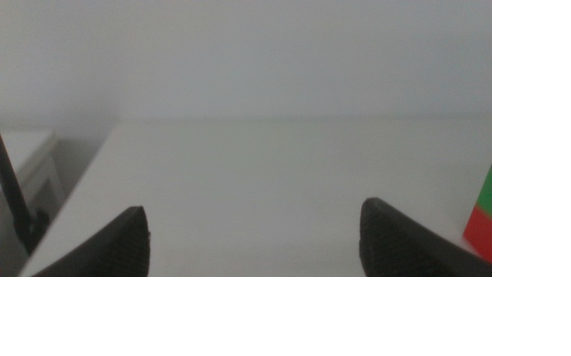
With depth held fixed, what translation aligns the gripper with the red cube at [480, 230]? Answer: right 24.3 centimetres / down 14.9 centimetres
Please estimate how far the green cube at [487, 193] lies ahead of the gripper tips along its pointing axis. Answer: 20.9 centimetres
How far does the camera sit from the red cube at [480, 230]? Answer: 36.7 centimetres
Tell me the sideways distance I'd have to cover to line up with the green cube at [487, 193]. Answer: right 24.0 centimetres
